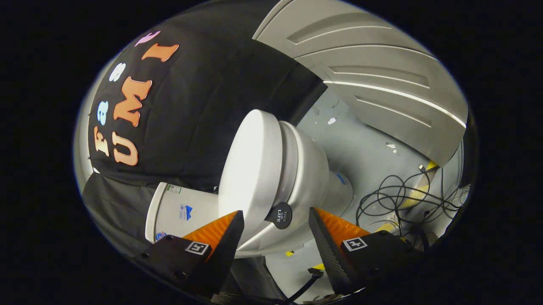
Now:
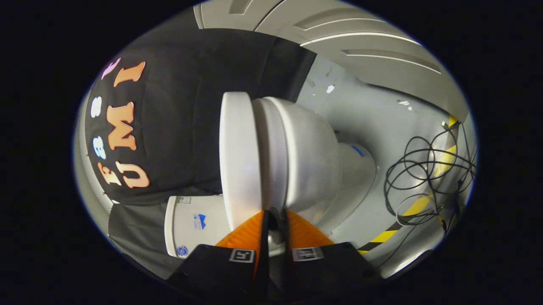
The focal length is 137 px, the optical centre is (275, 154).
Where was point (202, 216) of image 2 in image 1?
[188, 207]
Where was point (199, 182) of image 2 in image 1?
[184, 175]
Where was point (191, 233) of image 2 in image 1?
[173, 221]
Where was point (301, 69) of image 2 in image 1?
[312, 95]
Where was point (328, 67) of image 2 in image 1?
[336, 101]
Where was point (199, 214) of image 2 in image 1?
[186, 206]
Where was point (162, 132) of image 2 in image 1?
[167, 119]
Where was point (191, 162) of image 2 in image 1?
[184, 155]
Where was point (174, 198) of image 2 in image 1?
[164, 184]
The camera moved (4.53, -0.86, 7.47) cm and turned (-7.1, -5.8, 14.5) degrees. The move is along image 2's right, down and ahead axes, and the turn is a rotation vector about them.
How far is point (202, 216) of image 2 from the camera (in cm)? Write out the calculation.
Same point in image 1: (188, 207)
Lens distortion: too large to triangulate
Estimated depth ~ 45.6 cm
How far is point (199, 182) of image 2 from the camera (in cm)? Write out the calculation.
Same point in image 1: (184, 175)
Lens distortion: too large to triangulate
Estimated depth ~ 132.7 cm
